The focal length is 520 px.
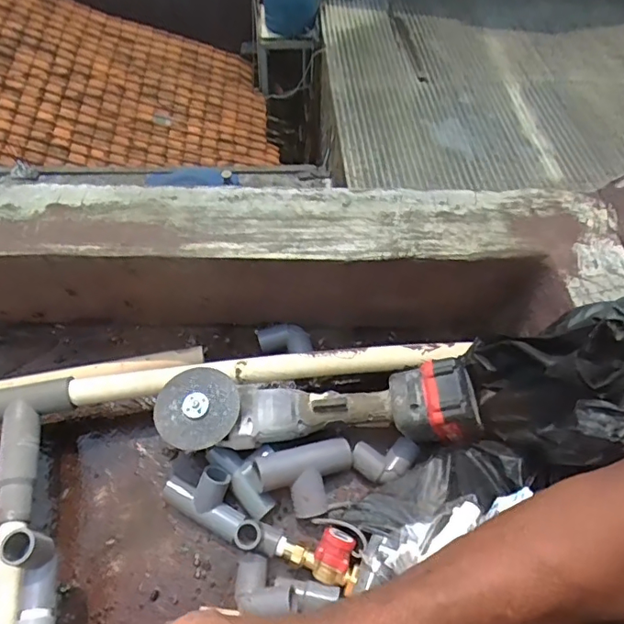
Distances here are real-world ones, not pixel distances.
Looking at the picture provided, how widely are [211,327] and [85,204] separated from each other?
9.03 inches

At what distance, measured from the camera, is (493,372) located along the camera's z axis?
25.26 inches

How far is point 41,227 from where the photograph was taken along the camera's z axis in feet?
2.019

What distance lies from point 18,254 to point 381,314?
17.99 inches

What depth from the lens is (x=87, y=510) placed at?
637 mm

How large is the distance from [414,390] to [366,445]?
0.329 ft

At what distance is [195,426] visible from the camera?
59.2 cm

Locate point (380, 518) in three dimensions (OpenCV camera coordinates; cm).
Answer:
(7.8, 23.4, 59.7)

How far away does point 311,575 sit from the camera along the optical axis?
1.949 ft

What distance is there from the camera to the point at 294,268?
62.9 centimetres

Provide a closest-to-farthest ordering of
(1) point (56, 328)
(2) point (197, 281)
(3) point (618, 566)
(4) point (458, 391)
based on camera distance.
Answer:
(3) point (618, 566), (4) point (458, 391), (2) point (197, 281), (1) point (56, 328)

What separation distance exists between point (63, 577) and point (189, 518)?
0.502 ft

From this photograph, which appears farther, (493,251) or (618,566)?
(493,251)

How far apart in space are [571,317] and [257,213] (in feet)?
1.237

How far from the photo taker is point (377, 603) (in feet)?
1.012

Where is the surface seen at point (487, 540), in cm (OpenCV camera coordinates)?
(11.0, 14.3, 32.8)

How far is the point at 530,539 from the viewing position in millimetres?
316

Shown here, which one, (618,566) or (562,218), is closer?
(618,566)

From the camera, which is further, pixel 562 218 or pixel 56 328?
pixel 56 328

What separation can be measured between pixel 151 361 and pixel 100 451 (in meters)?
0.129

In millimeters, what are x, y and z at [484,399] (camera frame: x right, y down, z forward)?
(217, 110, 658)

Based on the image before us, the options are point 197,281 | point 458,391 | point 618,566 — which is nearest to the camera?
point 618,566

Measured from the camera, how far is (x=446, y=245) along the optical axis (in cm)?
62.4
